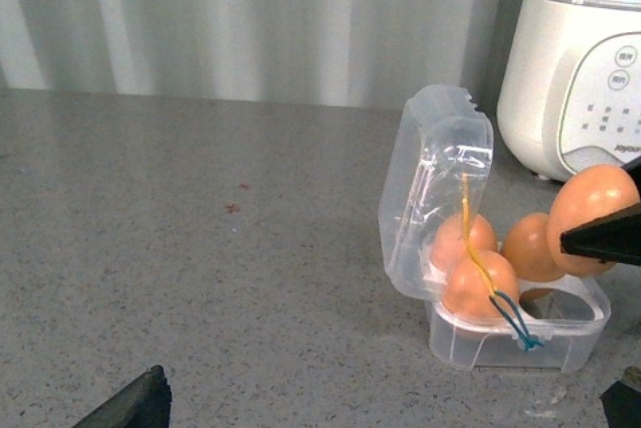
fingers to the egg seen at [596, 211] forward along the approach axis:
15.3 cm
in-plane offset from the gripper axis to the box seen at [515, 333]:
8.6 cm to the right, 10.2 cm down
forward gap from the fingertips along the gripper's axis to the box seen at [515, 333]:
15.5 cm
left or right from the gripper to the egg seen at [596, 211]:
right
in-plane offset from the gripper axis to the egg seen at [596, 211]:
11.2 cm to the right, 3.0 cm down
